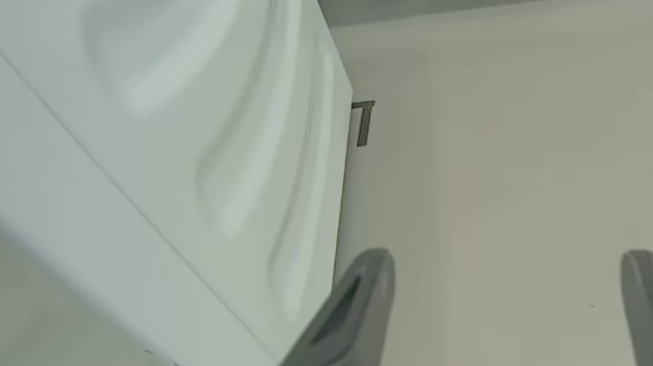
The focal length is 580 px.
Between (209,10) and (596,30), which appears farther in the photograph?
(596,30)

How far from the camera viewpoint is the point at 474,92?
25.67 inches

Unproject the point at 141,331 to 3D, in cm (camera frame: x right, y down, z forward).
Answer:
(-7.7, 6.4, 27.4)

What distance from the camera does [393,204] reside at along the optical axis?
570 mm

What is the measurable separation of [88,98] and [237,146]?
125 millimetres

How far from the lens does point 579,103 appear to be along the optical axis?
1.919ft

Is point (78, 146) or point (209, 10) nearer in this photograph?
point (78, 146)

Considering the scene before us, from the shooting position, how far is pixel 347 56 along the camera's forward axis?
2.582 feet

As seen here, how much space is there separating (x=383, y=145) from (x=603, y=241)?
26.4 cm

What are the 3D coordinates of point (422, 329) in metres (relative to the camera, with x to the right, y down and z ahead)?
(0.076, 0.119, 0.460)

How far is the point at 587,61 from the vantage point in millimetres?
628

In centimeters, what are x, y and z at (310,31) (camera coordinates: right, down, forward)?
(-1.2, -13.9, 56.1)

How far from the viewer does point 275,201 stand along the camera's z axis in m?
0.422

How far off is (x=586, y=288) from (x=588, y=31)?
0.380 metres

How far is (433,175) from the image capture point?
58.0 centimetres

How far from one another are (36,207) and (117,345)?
7.6cm

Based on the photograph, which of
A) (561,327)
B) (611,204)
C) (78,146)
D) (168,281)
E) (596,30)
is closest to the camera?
(78,146)

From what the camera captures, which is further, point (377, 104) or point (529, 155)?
point (377, 104)

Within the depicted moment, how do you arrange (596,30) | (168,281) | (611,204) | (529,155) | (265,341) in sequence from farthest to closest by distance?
1. (596,30)
2. (529,155)
3. (611,204)
4. (265,341)
5. (168,281)

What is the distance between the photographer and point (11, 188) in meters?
0.227

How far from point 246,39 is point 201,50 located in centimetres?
6.5

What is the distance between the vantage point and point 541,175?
533 mm

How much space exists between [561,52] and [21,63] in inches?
22.58
